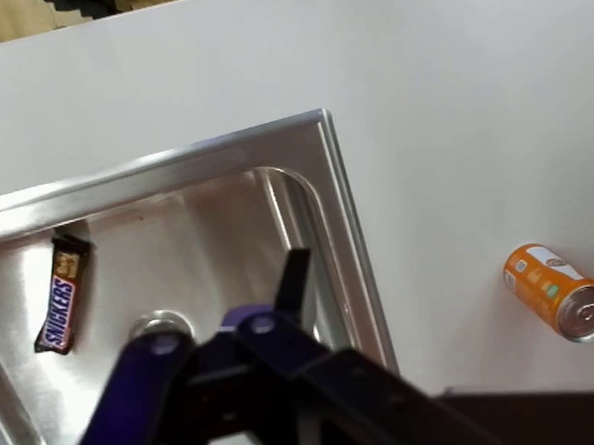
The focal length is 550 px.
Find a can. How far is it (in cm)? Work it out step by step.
Location: (551, 285)
Edge pixels: (539, 317), (573, 267)
Size in the image = √((573 − 539)² + (317 − 267)²) = 60 px
Actual size ≈ 5.4 cm
Distance = focal length × actual size / size in the image = 550 × 5.4 / 60 = 49.5 cm
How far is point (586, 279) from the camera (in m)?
0.477
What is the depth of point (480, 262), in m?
0.558
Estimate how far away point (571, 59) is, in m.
0.517
